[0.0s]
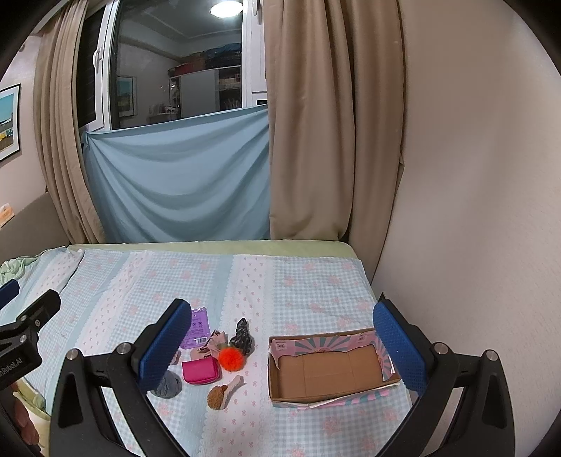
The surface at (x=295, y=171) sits 31.8 in from the camera.
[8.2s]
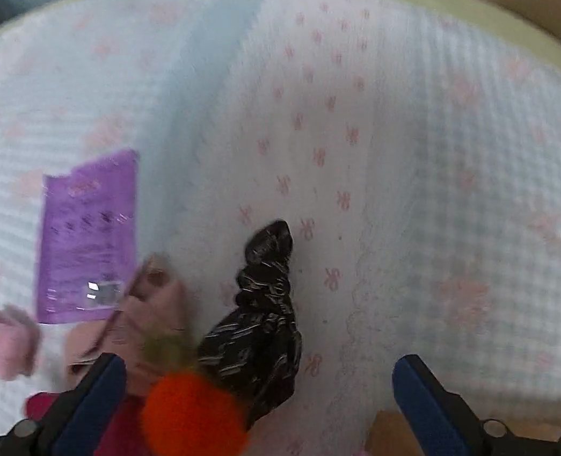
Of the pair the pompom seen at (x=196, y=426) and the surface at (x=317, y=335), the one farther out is the surface at (x=317, y=335).
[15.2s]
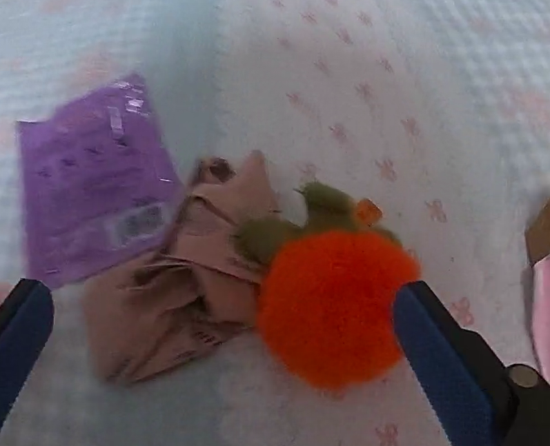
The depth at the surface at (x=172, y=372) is 6.9 in.
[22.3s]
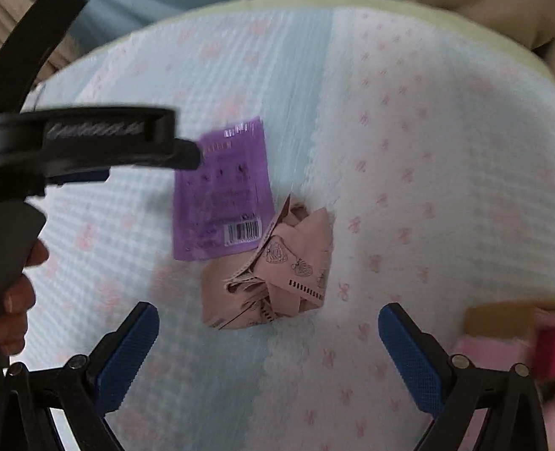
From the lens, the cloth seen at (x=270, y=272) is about 7.2 in away.
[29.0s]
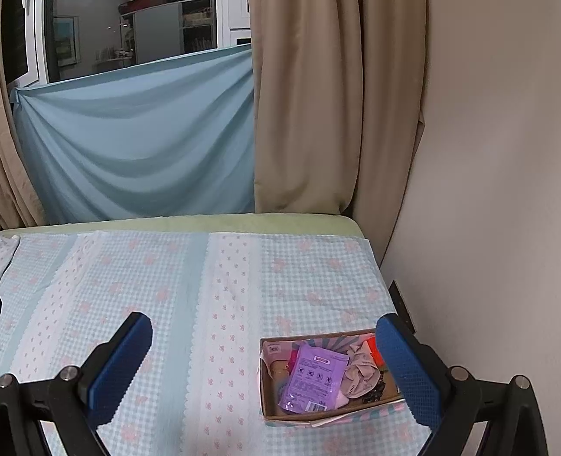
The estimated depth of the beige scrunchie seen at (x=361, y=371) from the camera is 16.6 in.
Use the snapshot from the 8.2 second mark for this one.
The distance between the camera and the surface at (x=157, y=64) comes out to 10.6 in.
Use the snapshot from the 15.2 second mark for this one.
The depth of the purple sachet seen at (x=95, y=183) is 9.0 in.
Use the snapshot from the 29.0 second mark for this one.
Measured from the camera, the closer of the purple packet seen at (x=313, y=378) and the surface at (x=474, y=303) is the purple packet seen at (x=313, y=378).
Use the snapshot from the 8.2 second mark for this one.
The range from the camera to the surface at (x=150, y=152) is 9.2 in.
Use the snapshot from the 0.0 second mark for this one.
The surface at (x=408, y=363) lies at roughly 2.5 in from the camera.
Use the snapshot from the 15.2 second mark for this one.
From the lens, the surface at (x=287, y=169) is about 8.9 in away.
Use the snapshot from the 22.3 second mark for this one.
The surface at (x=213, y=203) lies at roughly 9.4 in from the camera.
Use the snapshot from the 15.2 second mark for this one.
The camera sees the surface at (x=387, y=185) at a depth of 8.6 in.
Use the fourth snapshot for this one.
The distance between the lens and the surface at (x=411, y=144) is 8.6 in.
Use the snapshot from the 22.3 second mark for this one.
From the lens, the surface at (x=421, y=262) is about 7.3 in away.
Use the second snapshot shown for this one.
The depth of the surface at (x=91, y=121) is 10.0 in.
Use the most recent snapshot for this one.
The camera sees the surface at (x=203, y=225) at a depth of 34.4 in.
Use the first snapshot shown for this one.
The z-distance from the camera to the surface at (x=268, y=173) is 38.4 in.
